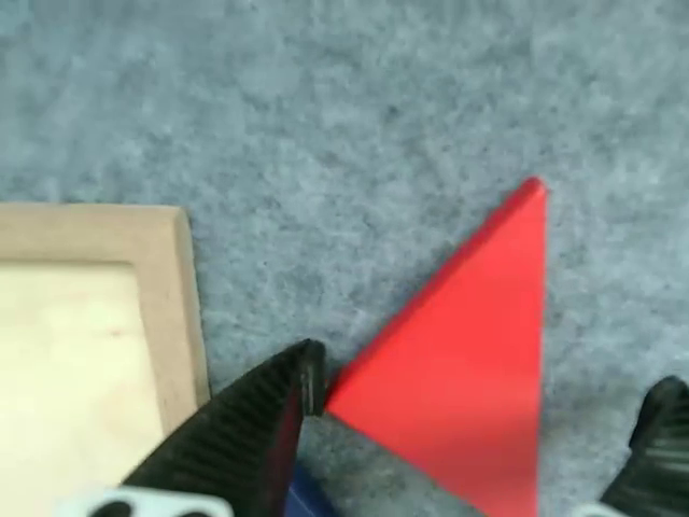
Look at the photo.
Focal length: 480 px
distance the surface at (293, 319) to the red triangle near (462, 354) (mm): 39
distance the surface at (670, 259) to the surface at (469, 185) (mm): 47
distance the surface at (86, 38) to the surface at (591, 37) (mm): 94
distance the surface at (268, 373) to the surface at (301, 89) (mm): 58
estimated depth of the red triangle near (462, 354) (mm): 107
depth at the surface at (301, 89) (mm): 95
